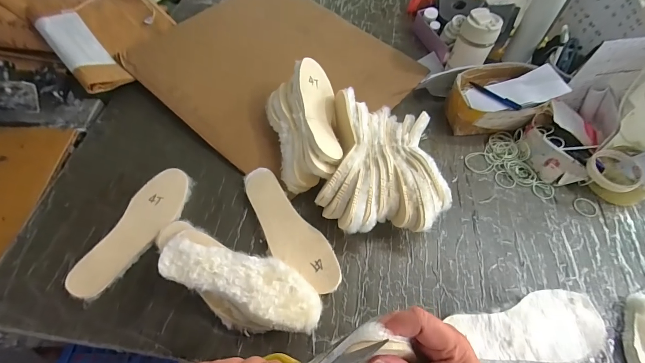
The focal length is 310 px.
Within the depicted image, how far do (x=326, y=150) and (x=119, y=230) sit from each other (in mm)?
393

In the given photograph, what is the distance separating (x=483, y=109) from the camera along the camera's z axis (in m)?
0.65

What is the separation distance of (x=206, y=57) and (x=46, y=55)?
41.0 cm

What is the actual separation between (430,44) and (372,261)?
0.62 meters

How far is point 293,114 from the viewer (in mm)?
622

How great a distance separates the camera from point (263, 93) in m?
0.74

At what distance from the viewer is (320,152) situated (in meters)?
0.56

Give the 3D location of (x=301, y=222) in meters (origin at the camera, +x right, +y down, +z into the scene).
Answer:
(-0.039, 0.076, 0.566)

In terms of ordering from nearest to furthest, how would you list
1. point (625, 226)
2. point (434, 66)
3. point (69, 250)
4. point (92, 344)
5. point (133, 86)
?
point (92, 344) → point (69, 250) → point (625, 226) → point (133, 86) → point (434, 66)

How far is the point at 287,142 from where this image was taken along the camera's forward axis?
0.61 m

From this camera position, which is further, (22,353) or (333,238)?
(22,353)

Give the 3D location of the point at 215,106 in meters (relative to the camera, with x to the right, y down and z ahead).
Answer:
(-0.249, -0.175, 0.717)

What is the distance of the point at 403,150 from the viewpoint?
59.3 centimetres

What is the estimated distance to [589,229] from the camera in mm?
595

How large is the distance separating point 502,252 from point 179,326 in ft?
1.87

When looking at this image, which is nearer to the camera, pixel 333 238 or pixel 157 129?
pixel 333 238

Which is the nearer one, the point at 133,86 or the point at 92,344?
the point at 92,344

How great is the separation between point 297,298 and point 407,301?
0.19 m

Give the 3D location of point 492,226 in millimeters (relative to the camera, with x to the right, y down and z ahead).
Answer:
(326, 86, 597)

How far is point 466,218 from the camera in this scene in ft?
1.99

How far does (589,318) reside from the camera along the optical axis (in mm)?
496

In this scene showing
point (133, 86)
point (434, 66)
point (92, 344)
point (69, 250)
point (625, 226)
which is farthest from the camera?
point (434, 66)

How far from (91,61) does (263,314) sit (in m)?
0.71
